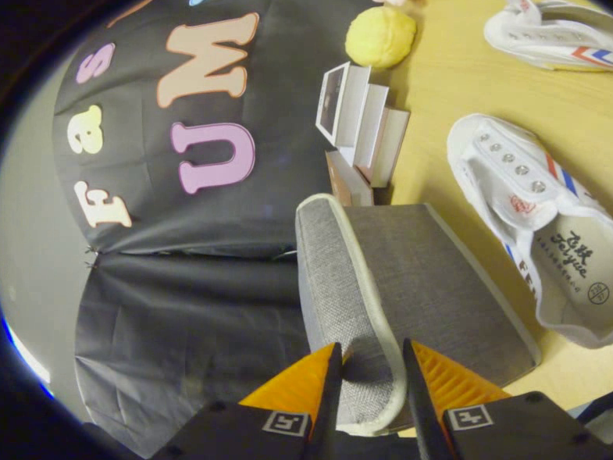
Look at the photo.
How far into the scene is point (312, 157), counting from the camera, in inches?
It's about 36.9 inches away.
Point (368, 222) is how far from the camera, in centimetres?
26.8 centimetres or so.
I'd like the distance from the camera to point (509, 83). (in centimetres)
Approximately 16.0 centimetres.
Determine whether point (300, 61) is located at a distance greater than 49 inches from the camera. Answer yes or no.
no
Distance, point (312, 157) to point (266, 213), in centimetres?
Best guess: 33.9 centimetres.
